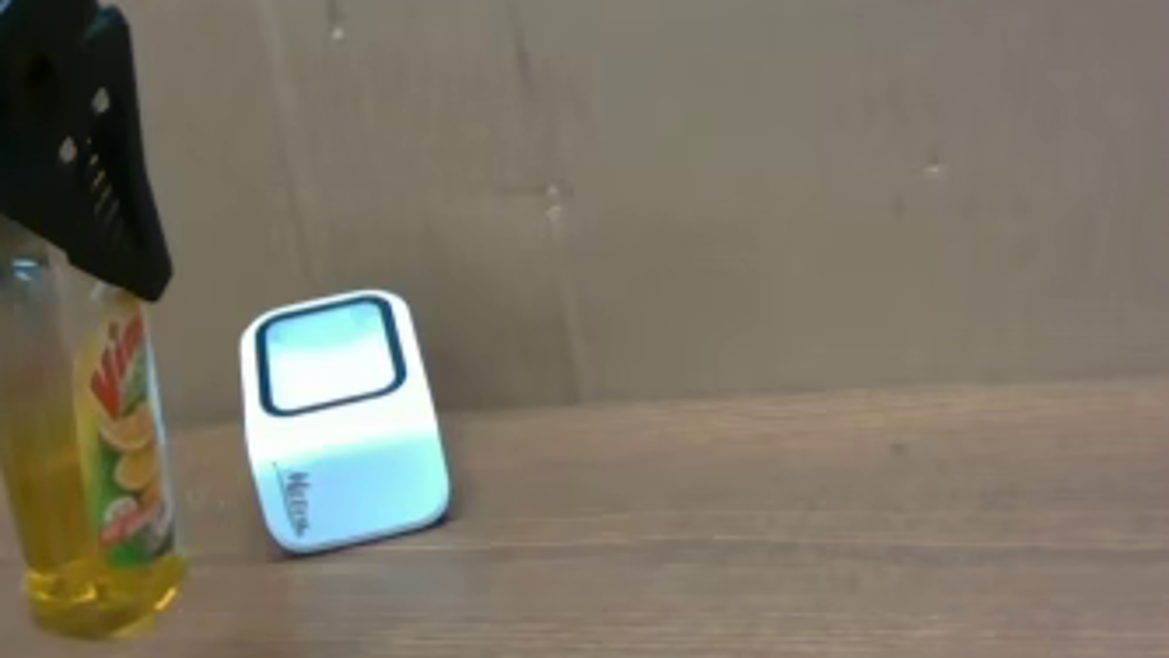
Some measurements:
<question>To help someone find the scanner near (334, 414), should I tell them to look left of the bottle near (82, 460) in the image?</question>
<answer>no</answer>
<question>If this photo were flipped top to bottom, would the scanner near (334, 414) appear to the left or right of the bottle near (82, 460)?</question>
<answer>right</answer>
